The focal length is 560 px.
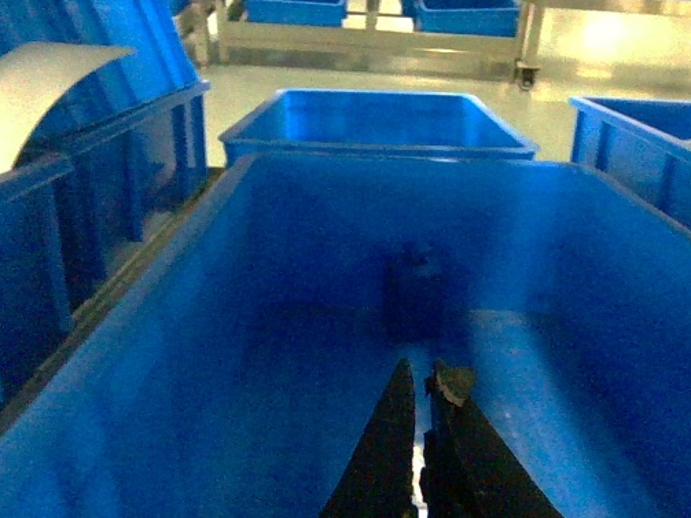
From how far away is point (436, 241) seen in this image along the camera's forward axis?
530mm

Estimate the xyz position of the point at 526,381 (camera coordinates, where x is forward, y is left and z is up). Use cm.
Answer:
(45.9, -15.2, -10.3)

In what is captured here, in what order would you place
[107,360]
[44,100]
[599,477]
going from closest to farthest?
[107,360] < [599,477] < [44,100]

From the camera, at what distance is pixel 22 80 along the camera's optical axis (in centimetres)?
45.7

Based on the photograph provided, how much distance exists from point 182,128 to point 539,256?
0.554 meters

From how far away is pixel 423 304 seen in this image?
1.642 feet

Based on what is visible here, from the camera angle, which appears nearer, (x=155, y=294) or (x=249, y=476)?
(x=155, y=294)

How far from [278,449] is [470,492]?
34.9cm

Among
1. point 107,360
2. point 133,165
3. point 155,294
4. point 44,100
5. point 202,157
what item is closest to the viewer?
point 107,360

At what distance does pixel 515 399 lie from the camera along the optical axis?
1.446 feet

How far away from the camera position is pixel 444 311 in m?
0.555

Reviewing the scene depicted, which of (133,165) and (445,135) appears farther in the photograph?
(445,135)

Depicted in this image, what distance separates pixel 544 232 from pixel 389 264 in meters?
0.150

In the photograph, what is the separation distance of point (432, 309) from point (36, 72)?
38.6 centimetres

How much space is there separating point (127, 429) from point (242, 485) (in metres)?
0.168

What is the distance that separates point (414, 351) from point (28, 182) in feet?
1.105

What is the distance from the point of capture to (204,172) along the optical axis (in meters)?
0.917

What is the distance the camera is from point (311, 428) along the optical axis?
0.415 meters

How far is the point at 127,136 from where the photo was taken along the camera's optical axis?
635mm

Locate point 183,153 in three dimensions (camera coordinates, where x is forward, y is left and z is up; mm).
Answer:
(842, 240, 158)

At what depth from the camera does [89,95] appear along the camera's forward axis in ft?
1.873

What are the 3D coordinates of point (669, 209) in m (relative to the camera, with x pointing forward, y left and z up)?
(0.610, -0.369, 0.056)

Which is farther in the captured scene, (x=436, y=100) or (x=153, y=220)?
(x=436, y=100)
